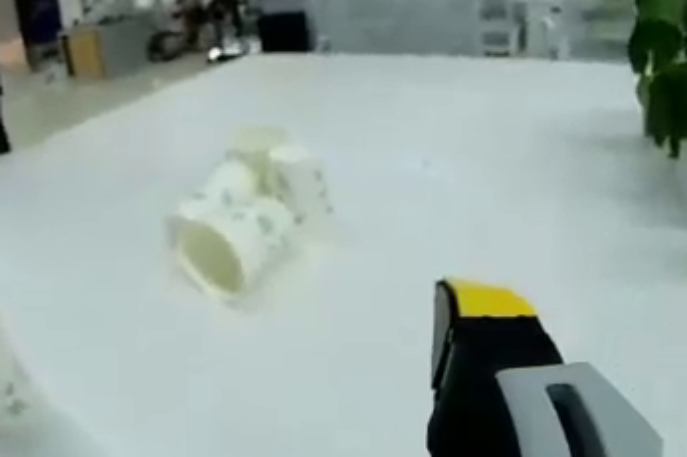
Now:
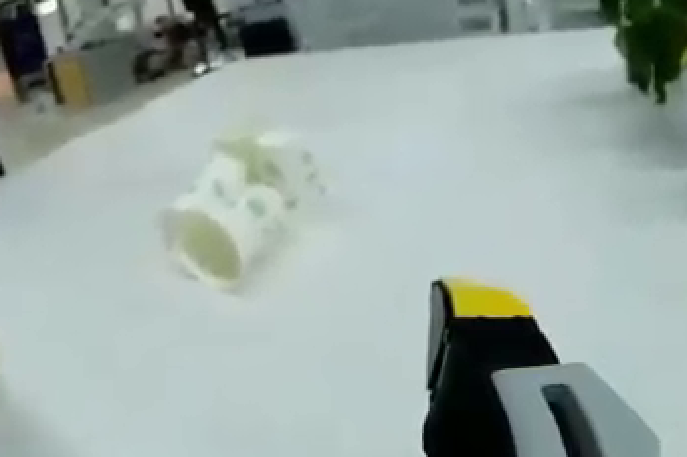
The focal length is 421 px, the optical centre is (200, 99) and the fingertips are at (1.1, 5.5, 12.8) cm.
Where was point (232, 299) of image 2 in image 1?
[234, 312]
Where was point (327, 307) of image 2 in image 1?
[326, 332]
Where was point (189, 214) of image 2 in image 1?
[195, 224]
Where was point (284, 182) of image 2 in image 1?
[293, 198]
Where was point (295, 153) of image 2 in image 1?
[307, 170]
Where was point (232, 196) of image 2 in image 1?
[241, 208]
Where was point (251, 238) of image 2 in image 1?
[256, 254]
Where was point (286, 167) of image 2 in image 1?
[296, 182]
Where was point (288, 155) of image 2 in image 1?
[299, 171]
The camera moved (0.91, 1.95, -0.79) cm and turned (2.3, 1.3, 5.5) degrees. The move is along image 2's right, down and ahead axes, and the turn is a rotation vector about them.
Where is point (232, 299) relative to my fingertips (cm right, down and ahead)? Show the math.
Match in image 1: (234, 312)
Lens distortion: too large to triangulate
Depth by eye ≈ 29.9 cm
Right of the camera ≈ 2.5 cm
Down from the camera ≈ 15.5 cm
Offset = (right, down, depth) - fingertips = (2.5, 15.5, 29.9) - (1.1, 5.5, 12.8) = (1.4, 10.0, 17.1) cm
Is that point where the fingertips would close? no
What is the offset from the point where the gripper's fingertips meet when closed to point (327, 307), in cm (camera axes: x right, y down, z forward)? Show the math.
Match in image 1: (326, 332)
Lens distortion: too large to triangulate
Depth by eye ≈ 26.0 cm
Right of the camera ≈ 8.9 cm
Down from the camera ≈ 14.6 cm
Offset = (right, down, depth) - fingertips = (8.9, 14.6, 26.0) - (1.1, 5.5, 12.8) = (7.8, 9.1, 13.2) cm
Is that point where the fingertips would close? no
